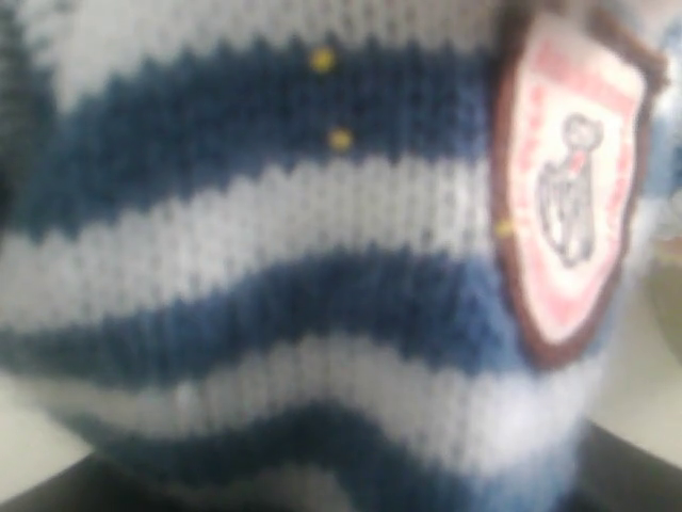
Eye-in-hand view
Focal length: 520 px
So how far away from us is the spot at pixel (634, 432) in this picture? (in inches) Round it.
That's 10 inches.
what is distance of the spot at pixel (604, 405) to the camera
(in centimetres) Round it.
Roughly 26 centimetres.
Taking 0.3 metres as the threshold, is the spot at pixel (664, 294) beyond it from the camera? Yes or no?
No
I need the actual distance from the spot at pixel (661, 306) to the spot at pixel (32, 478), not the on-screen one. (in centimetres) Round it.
roughly 29 centimetres
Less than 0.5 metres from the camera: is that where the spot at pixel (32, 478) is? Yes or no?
Yes
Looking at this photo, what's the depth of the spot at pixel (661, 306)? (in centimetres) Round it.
25 centimetres, roughly.
